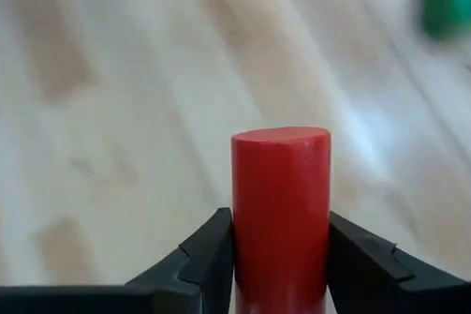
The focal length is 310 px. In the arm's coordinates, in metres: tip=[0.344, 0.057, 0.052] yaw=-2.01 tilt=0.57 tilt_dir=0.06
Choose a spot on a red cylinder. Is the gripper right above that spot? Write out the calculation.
Red cylinder: at (279, 233)
Where the gripper would land: (278, 221)
Offset right in the image ~ 0.006 m
Offset up in the image ~ -0.001 m
Image right, in the arm's axes = (cos(yaw), sin(yaw)) = (cos(-2.01), sin(-2.01)) = (-0.425, -0.905)
Image up, in the arm's axes = (-sin(yaw), cos(yaw)) = (0.905, -0.425)
Move = offset right * image right + offset up * image up = 0.006 * (-0.425, -0.905) + (-0.001) * (0.905, -0.425) = (-0.003, -0.005) m
Goal = tip + move = (0.344, 0.057) + (-0.003, -0.005) = (0.341, 0.052) m
Distance to move = sqrt((-0.003)**2 + (-0.005)**2) = 0.006 m
Lined up (within 0.02 m)? 0.006 < 0.02, so yes
